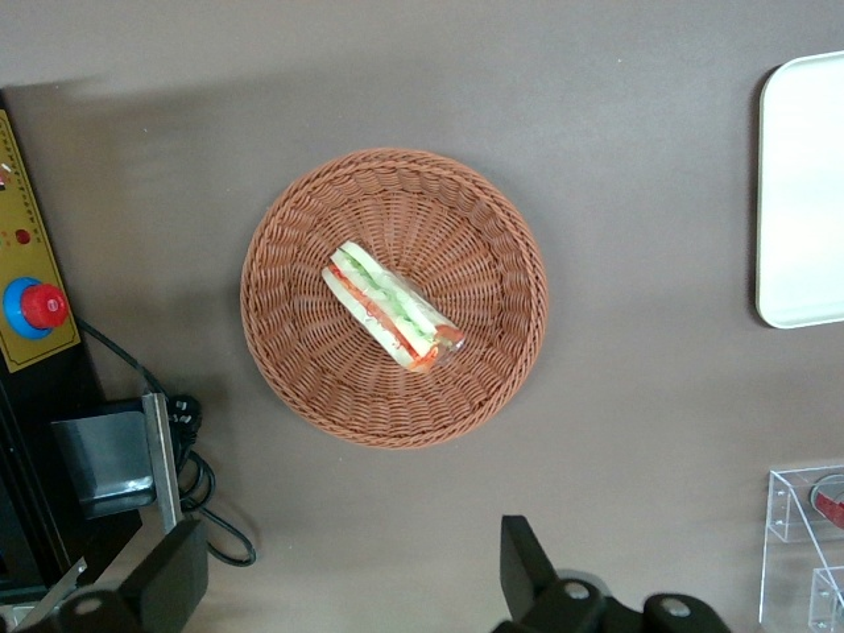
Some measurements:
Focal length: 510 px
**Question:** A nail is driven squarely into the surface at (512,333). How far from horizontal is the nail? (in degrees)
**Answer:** 32°.

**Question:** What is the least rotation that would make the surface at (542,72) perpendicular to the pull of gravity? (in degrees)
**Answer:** 0°.

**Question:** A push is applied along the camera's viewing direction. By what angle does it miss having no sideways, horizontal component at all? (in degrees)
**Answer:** 13°.

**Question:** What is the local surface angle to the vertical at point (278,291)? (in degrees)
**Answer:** 34°.

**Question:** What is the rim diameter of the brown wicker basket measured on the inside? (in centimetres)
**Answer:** 27.3 cm.

